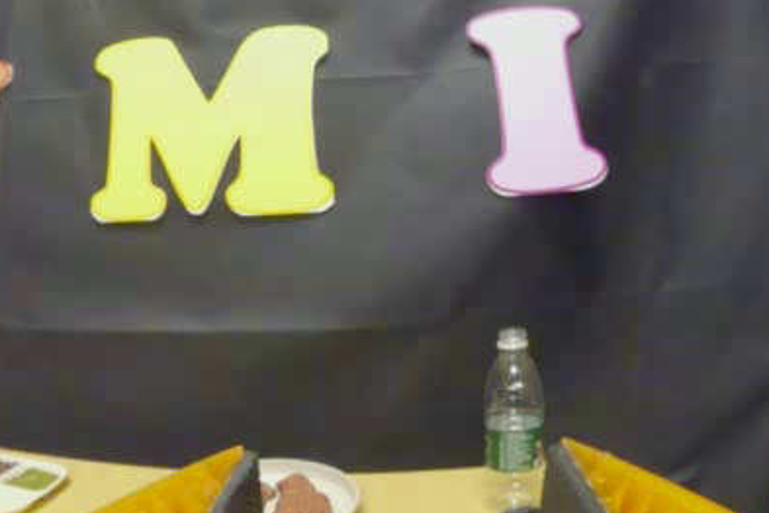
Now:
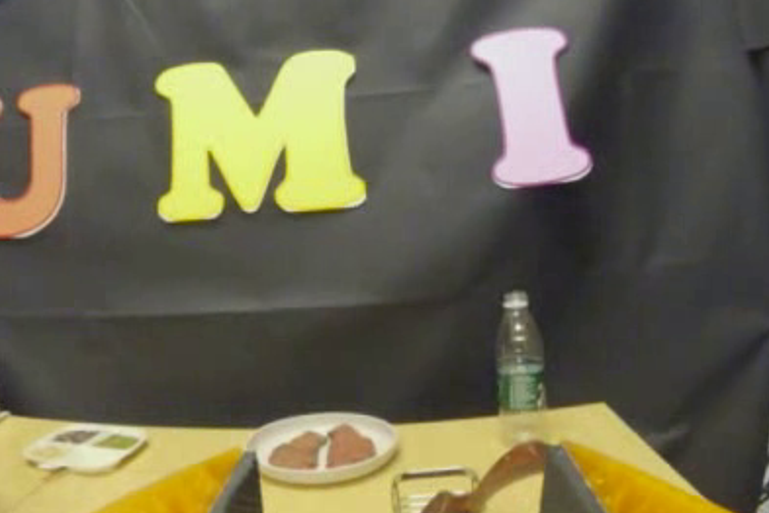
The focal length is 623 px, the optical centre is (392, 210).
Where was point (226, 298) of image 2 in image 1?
[165, 315]
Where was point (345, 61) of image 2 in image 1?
[316, 39]
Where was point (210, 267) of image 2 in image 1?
[150, 277]
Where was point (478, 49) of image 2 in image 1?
[475, 30]
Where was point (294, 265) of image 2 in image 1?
[248, 279]
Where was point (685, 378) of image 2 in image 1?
[698, 418]
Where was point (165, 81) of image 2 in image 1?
[107, 57]
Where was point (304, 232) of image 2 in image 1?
[260, 240]
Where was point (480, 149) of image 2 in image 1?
[473, 148]
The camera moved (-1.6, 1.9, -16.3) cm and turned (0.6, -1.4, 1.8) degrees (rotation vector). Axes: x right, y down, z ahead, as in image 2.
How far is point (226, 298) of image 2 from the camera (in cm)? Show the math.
Match in image 1: (165, 315)
Lens distortion: too large to triangulate
Depth by eye ≈ 97.3 cm
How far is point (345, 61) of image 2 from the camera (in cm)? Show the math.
Match in image 1: (316, 39)
Lens distortion: too large to triangulate
Depth by eye ≈ 102.8 cm
